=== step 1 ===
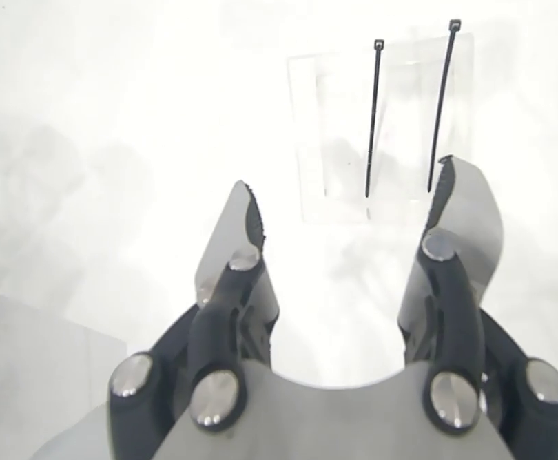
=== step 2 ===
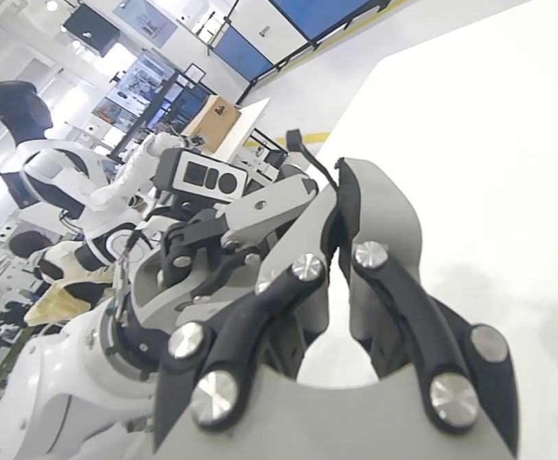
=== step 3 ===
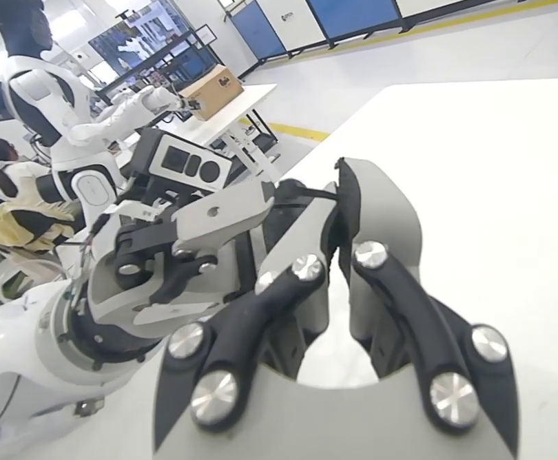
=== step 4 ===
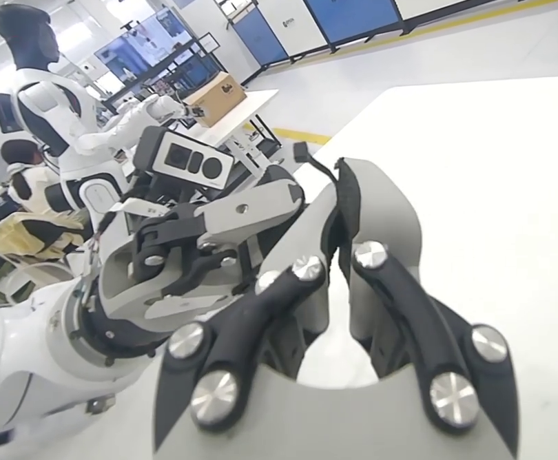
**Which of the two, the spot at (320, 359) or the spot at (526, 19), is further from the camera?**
the spot at (526, 19)

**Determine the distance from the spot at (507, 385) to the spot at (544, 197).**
0.313 m

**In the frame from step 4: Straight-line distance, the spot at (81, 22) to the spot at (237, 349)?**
5.755 m

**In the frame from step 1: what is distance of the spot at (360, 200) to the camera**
0.200 m

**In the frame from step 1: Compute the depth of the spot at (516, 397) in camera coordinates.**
0.063 m

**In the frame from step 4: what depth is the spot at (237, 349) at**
0.078 m

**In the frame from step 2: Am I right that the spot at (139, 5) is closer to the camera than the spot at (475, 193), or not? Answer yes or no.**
no

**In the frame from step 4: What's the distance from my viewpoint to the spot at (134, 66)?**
4.239 m

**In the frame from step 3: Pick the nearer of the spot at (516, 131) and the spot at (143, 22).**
the spot at (516, 131)

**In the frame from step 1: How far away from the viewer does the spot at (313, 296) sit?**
0.244 m

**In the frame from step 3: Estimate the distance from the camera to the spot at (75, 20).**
4.407 m

